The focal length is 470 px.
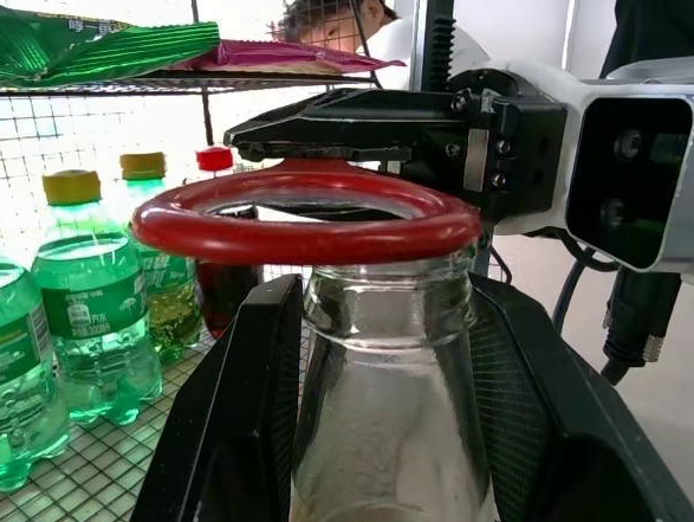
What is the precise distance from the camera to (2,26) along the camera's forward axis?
133mm

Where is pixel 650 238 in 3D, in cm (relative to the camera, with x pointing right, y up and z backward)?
(7.1, 0.5, -11.0)

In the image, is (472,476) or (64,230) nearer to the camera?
(472,476)

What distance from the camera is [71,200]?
0.823ft

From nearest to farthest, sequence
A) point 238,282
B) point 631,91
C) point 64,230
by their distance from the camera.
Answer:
1. point 631,91
2. point 64,230
3. point 238,282

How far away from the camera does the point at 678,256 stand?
10.7cm

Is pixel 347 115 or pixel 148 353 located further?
pixel 148 353

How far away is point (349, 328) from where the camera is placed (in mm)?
77

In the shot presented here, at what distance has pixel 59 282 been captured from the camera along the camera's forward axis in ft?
0.82

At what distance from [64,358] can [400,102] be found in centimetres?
24.6

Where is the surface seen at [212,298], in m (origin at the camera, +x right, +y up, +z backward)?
(-0.109, -0.031, -0.376)

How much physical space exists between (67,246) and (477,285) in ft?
0.81

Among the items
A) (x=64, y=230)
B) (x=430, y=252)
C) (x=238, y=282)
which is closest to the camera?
(x=430, y=252)

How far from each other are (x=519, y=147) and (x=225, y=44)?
13.3 centimetres

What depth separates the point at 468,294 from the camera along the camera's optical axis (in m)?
0.08

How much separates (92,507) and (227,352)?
0.23 meters

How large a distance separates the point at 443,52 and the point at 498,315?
97 millimetres

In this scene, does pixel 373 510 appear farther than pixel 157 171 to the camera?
No

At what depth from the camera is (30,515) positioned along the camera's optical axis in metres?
0.23

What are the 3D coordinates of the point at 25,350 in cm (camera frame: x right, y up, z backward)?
(-16.1, -4.5, -22.8)

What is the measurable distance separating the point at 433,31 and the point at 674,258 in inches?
3.49

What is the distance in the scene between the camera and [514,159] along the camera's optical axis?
0.13m

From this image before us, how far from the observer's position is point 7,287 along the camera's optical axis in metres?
0.22
